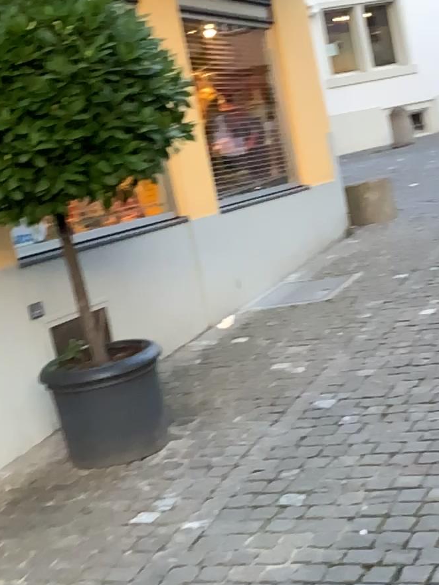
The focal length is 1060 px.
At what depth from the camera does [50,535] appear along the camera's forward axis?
3963 mm

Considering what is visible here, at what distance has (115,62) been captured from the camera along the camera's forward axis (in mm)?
4264

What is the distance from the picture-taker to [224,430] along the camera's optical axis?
4.81m

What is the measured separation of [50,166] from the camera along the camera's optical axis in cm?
415

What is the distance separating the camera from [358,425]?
4466mm

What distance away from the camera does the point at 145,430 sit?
15.5 ft

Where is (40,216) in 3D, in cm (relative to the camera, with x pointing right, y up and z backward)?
(-74, 32, -439)

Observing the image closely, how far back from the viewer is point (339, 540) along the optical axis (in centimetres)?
340

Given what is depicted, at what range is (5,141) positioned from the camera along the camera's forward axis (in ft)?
13.3

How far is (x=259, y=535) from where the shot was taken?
141 inches
